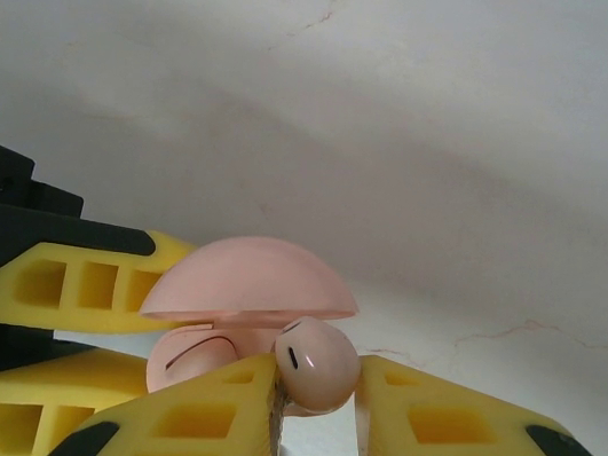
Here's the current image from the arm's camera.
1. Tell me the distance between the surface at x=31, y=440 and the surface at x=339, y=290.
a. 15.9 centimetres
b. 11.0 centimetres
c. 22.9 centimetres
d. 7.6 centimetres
d
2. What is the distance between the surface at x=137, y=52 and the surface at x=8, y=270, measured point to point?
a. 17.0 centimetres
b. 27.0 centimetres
a
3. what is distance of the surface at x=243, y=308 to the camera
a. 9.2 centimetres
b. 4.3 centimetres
a
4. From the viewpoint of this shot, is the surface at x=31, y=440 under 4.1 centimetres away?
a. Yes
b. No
b
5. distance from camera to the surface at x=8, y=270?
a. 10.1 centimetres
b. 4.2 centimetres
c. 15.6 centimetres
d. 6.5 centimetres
a
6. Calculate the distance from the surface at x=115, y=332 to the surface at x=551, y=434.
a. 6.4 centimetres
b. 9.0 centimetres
b
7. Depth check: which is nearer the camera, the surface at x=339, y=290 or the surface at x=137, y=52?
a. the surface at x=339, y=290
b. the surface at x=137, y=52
a
